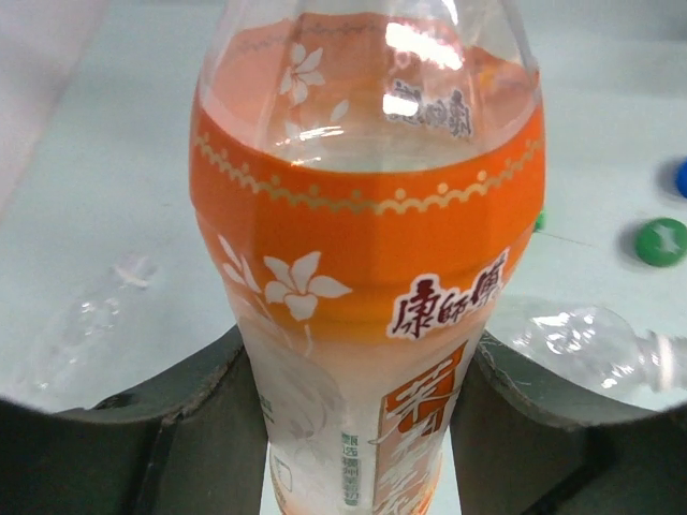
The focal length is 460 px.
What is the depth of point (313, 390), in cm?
8.6
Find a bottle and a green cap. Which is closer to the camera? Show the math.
Bottle: at (366, 149), depth ~ 6.1 cm
Green cap: at (663, 236), depth ~ 28.2 cm
Compare the depths: 6.1 < 28.2
Closer to the camera: bottle
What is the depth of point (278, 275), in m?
0.067
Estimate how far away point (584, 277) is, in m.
0.302
